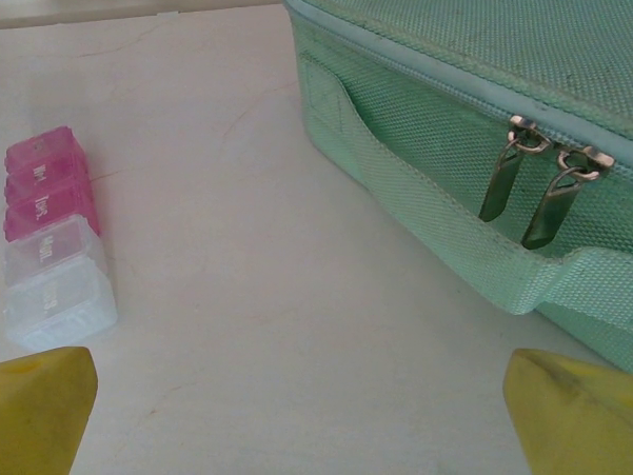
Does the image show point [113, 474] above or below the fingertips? Point [113, 474] appears below the fingertips in the image.
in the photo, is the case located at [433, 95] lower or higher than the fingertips The case located at [433, 95] is higher in the photo.
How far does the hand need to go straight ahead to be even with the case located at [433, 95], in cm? 7.8 centimetres forward.
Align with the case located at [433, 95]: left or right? Confirmed: right.
